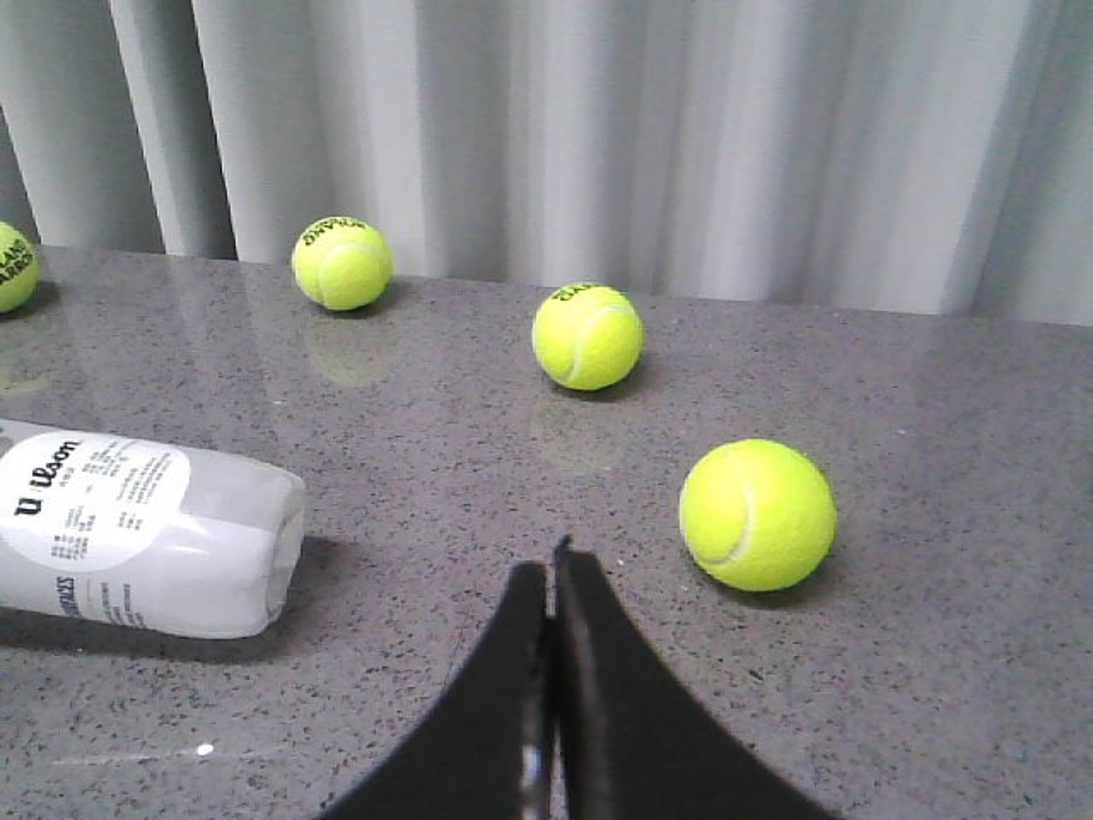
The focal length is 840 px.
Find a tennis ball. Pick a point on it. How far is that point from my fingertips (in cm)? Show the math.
Where the fingertips would meet: at (562, 621), depth ≈ 11.7 cm
Tennis ball: at (757, 504), depth ≈ 35.2 cm
Forward = object depth - fingertip depth = 35.2 - 11.7 = 23.5 cm
Right of the fingertips ≈ 8.7 cm
Down from the fingertips ≈ 1.6 cm
Distance = √(forward² + right² + down²) = √(23.5² + 8.7² + 1.6²) = 25.1 cm
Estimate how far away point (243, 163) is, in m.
0.655
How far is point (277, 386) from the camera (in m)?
0.524
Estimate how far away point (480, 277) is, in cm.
70.3
